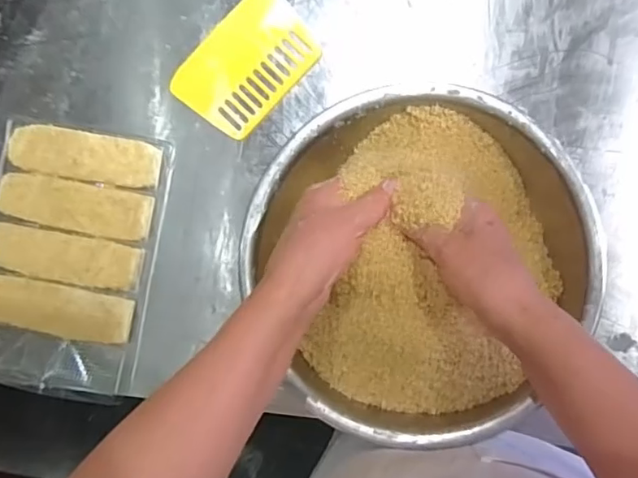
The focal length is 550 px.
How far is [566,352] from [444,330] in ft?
0.434

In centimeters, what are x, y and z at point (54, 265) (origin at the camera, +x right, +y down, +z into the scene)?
(-30.2, 3.1, 68.4)

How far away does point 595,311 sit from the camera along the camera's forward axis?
467mm

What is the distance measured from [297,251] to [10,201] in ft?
1.532

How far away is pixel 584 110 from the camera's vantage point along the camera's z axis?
567mm

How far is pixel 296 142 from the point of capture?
53.2 cm

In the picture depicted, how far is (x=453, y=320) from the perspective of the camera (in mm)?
459

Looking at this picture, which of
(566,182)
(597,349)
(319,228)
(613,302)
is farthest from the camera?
(613,302)

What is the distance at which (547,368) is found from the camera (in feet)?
1.136

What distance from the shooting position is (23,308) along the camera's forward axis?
694 millimetres

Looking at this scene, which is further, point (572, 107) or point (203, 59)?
point (203, 59)

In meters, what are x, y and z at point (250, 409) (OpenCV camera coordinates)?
(-0.044, 0.116, 0.382)

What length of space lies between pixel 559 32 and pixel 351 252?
372 millimetres

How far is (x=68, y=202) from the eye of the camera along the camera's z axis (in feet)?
2.220

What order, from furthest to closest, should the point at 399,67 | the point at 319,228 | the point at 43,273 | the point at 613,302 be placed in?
1. the point at 43,273
2. the point at 399,67
3. the point at 613,302
4. the point at 319,228

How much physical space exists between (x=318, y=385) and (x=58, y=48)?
512 millimetres

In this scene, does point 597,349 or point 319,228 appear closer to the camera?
point 597,349

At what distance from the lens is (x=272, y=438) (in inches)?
56.93

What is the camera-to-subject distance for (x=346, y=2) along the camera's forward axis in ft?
2.069

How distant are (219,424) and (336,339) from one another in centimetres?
15.7

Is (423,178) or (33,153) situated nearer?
(423,178)

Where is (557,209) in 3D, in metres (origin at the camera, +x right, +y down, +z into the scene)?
(0.227, -0.028, 0.500)

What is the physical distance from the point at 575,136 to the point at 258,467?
1.202 m
